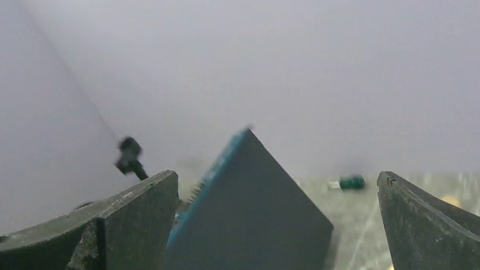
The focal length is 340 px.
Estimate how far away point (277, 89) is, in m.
0.802
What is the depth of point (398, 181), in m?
0.123
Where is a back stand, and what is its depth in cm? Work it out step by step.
Pixel: (130, 155)
Edge pixels: (115, 162), (139, 157)
Span in the image = sqrt((139 - 115)^2 + (162 - 157)^2) = 25 px
True span ≈ 5.6 cm
Depth = focal length * true span / span in the image = 340 * 5.6 / 25 = 76.2 cm
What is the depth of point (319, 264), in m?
0.648
